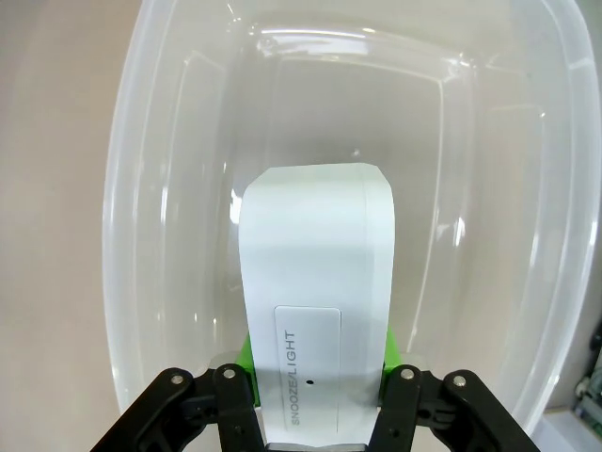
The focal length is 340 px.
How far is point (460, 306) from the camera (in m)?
0.226
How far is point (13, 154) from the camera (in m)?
0.217
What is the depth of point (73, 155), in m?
0.216
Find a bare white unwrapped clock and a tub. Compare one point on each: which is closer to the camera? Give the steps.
Bare white unwrapped clock: pixel (315, 283), depth ≈ 9.4 cm
Tub: pixel (123, 236), depth ≈ 12.4 cm
Compare the depths: 9.4 < 12.4
Closer: bare white unwrapped clock
